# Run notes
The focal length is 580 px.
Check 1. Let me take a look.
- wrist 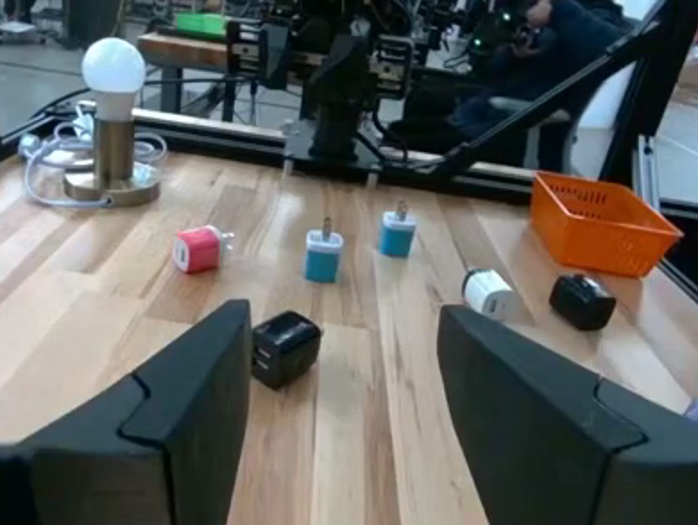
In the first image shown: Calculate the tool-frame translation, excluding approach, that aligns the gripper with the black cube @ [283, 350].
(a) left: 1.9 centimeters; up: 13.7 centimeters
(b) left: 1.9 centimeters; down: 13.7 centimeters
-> b
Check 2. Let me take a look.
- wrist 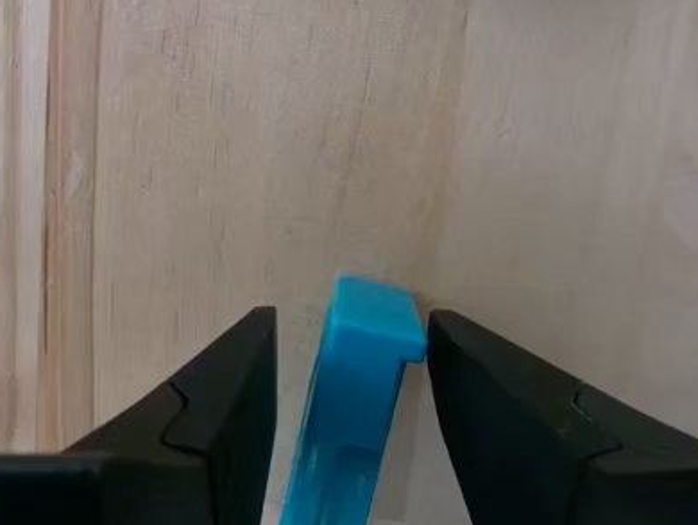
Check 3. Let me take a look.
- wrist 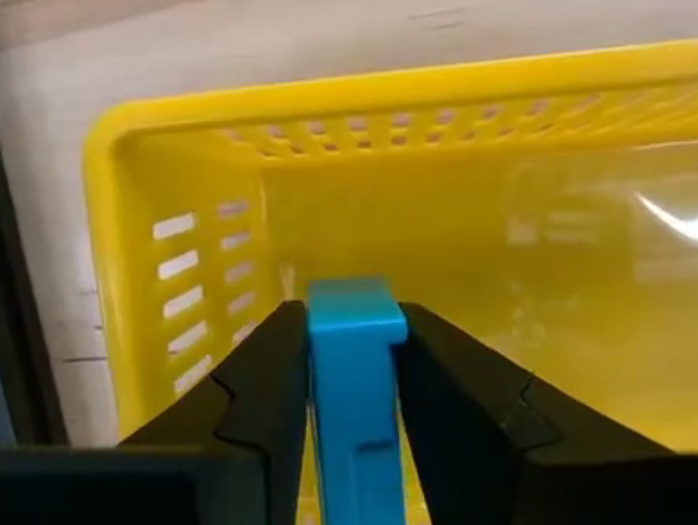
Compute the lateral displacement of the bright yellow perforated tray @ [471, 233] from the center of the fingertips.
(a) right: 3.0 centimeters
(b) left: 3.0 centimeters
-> a
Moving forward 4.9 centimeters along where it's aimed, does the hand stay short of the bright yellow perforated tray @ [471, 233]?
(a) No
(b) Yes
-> a
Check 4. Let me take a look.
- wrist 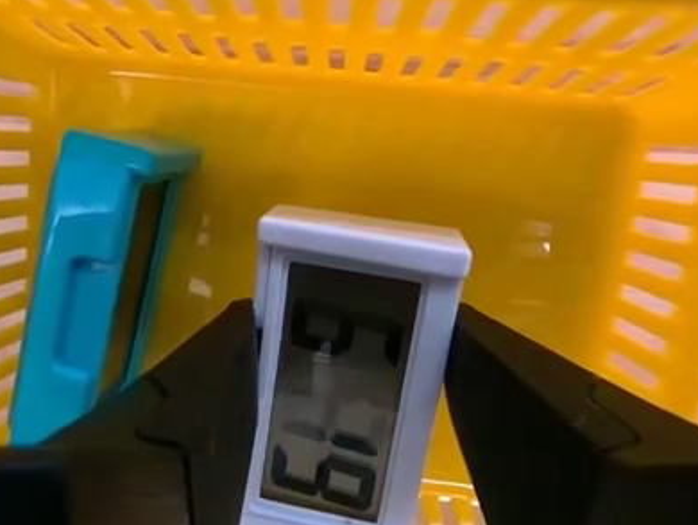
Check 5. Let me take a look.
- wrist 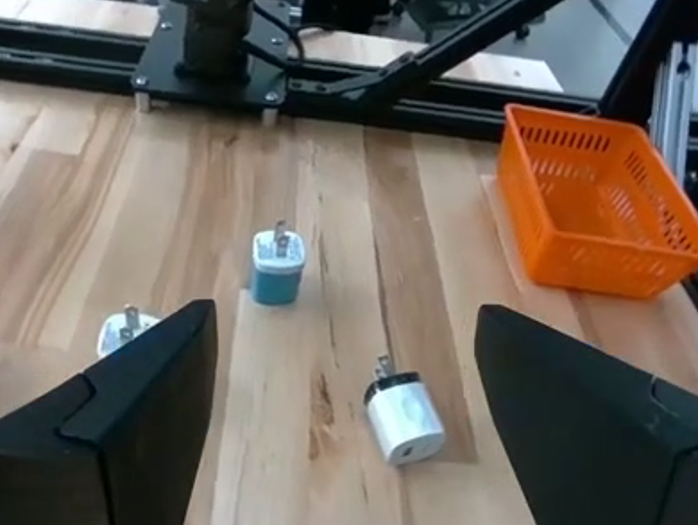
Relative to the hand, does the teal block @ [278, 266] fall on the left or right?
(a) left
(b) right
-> a
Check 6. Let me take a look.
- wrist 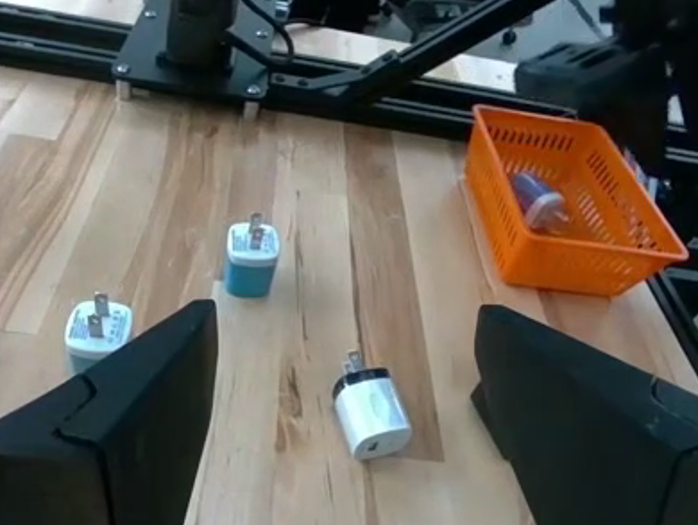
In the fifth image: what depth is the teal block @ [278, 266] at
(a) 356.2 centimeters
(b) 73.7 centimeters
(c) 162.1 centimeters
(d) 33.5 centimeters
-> d
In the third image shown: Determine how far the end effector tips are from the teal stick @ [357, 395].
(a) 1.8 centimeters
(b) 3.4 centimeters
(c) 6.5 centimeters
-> a
